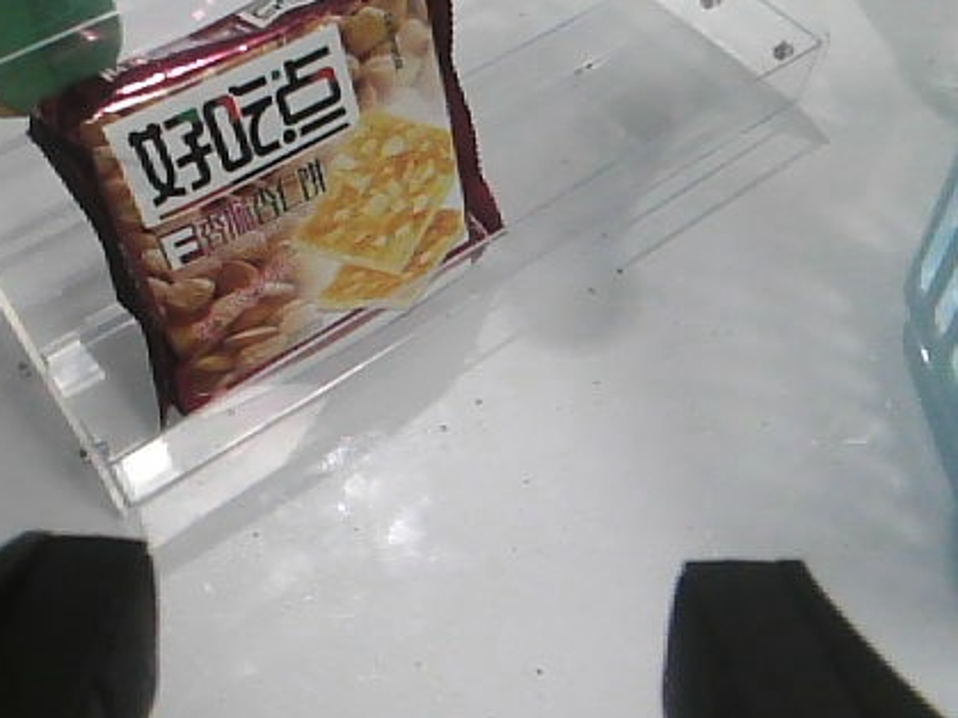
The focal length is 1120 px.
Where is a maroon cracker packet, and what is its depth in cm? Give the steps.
Location: (273, 174)
Endpoints: (108, 259), (460, 94)
Size in the image = √((460 − 108)² + (259 − 94)²) = 389 px
True size ≈ 13.2 cm
Depth = focal length × true size / size in the image = 1120 × 13.2 / 389 = 38.0 cm
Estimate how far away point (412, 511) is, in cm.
38.5
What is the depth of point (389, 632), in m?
0.361
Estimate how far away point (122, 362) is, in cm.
42.0
